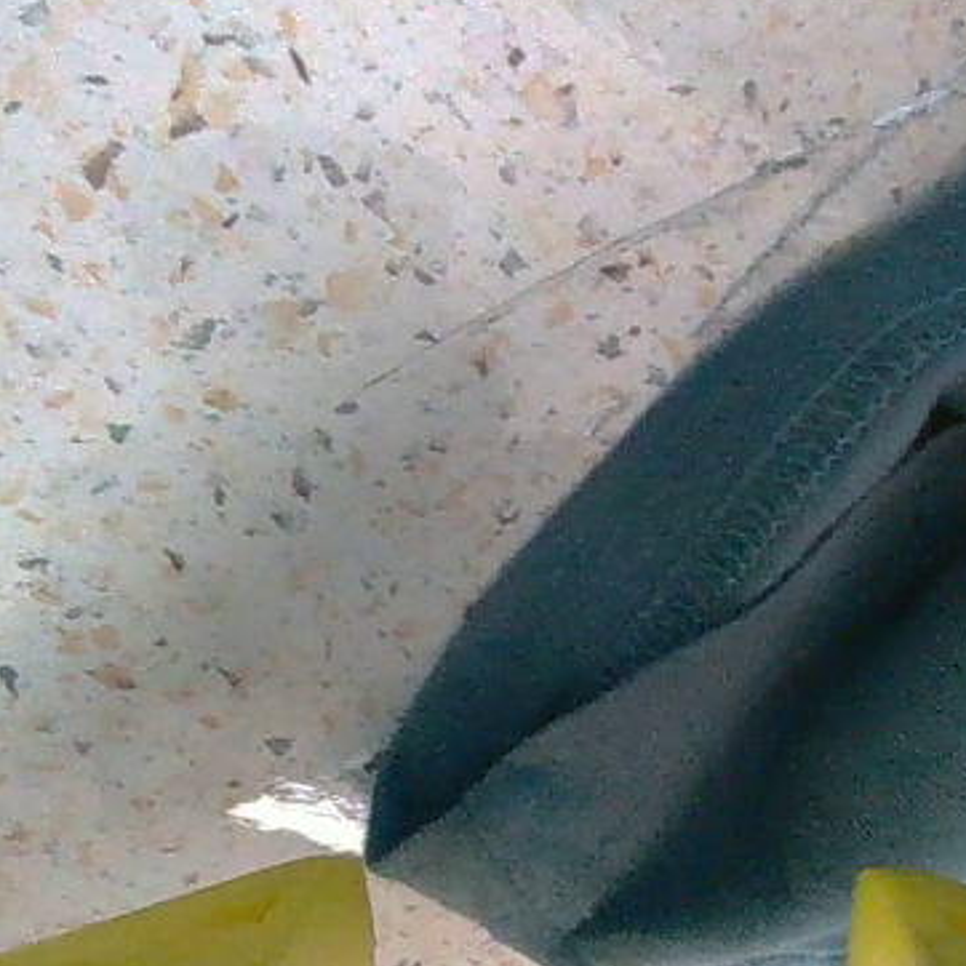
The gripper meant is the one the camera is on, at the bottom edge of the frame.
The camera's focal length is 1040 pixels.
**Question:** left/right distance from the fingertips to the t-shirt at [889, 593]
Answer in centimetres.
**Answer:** For the t-shirt at [889, 593]: 3.3cm right.

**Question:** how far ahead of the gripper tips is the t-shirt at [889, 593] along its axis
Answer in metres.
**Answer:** About 0.039m.

